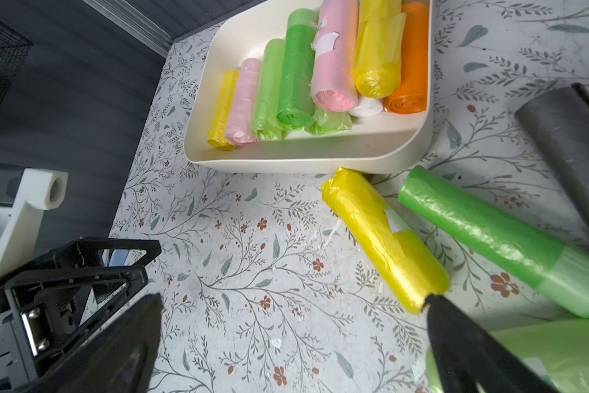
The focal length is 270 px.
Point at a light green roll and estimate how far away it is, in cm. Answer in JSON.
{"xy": [266, 126], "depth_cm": 38.4}
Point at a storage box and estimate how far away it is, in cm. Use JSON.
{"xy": [386, 136], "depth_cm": 32.8}
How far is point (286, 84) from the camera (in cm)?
33.1
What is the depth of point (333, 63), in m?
0.298
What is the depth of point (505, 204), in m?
0.249
